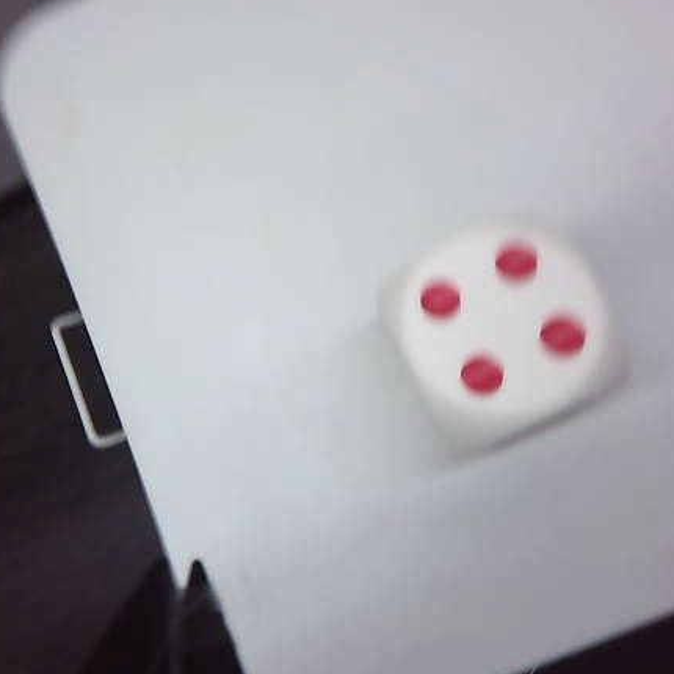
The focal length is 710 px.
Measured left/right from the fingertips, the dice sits 10.6 centimeters right.
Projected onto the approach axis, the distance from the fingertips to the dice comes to 16.8 centimeters.
